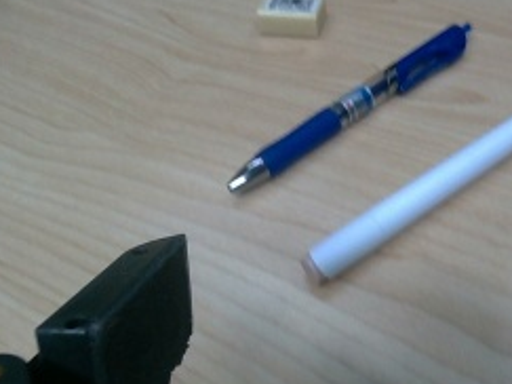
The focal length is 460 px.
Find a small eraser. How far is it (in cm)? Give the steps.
Location: (289, 11)
Opposite edges: (258, 15), (325, 15)
Apparent span = 325 - 258 = 67 px
True span ≈ 3.5 cm
Depth = focal length * true span / apparent span = 460 * 3.5 / 67 = 24.0 cm
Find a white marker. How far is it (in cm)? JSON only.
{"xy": [409, 203], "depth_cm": 16.2}
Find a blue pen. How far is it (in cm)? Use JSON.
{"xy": [435, 55], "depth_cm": 21.3}
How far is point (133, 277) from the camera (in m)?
0.076
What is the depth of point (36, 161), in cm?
19.8
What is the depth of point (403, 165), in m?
0.186
